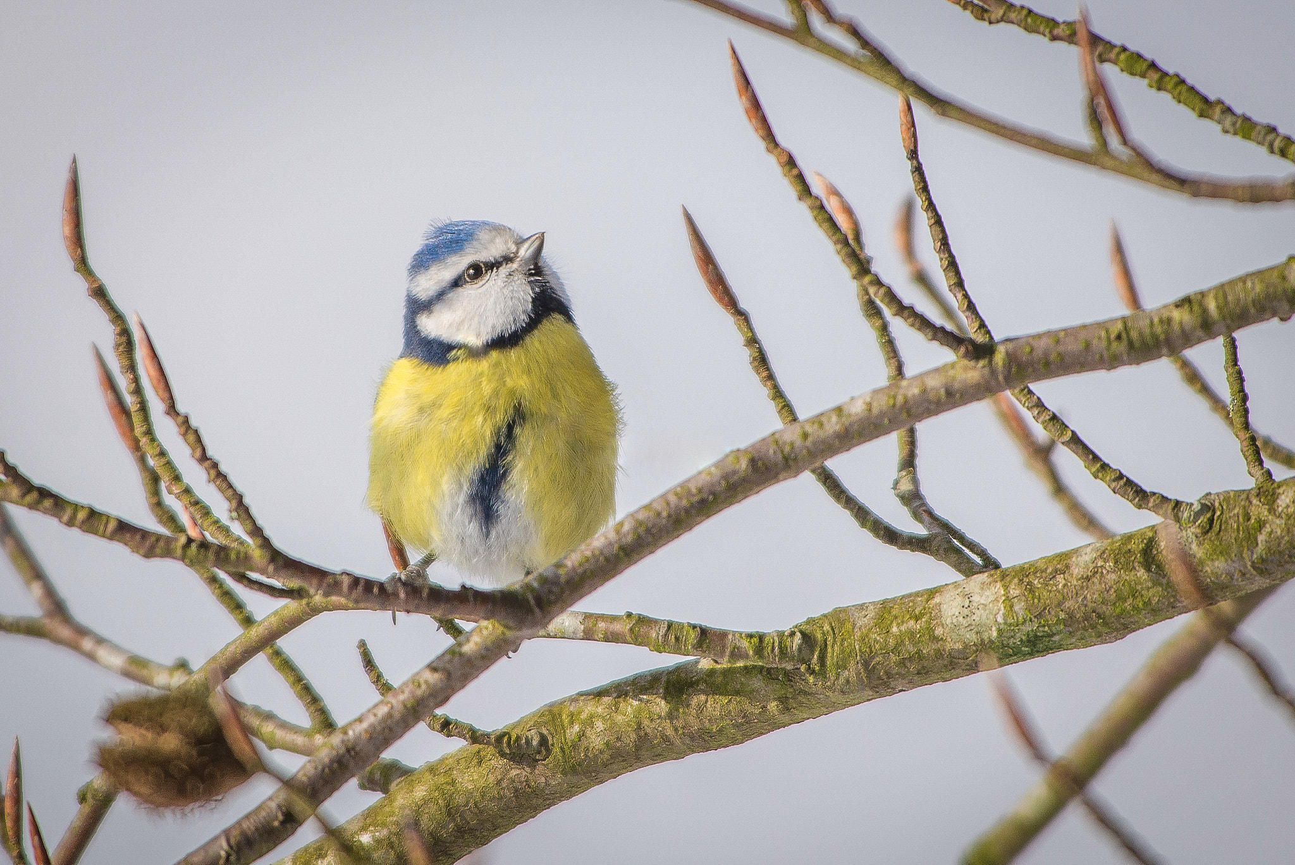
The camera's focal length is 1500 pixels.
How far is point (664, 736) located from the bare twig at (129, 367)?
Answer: approx. 0.161 m
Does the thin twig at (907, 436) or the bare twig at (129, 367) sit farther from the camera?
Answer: the thin twig
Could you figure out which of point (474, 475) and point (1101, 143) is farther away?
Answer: point (474, 475)
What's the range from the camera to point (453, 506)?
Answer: approx. 0.477 m
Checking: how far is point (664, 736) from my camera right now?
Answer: approx. 0.384 m
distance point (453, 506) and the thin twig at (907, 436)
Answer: approx. 0.154 m
